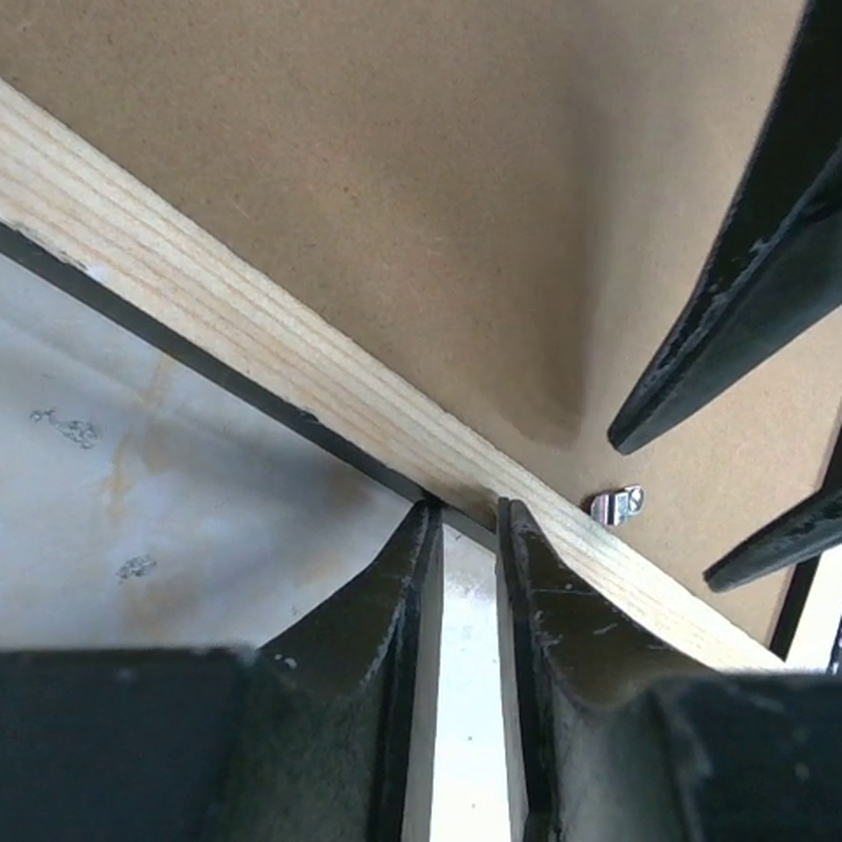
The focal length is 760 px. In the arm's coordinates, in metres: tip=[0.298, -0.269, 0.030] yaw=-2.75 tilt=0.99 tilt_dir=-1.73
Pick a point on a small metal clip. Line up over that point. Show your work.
Small metal clip: pixel (618, 504)
Going straight down, the gripper lands at: (468, 519)
Gap right in the image ~ 0.050 m
Gap up in the image ~ -0.003 m
Image right, in the arm's axes = (cos(yaw), sin(yaw)) = (cos(-2.75), sin(-2.75)) = (-0.924, -0.382)
Image up, in the arm's axes = (-sin(yaw), cos(yaw)) = (0.382, -0.924)
Move = gap right * image right + gap up * image up = 0.050 * (-0.924, -0.382) + (-0.003) * (0.382, -0.924) = (-0.047, -0.016) m
Target = tip + move = (0.298, -0.269) + (-0.047, -0.016) = (0.251, -0.285) m
Length of the move = sqrt((-0.047)**2 + (-0.016)**2) = 0.050 m
Lined up to begin with (within 0.02 m)? 0.050 >= 0.02, so no
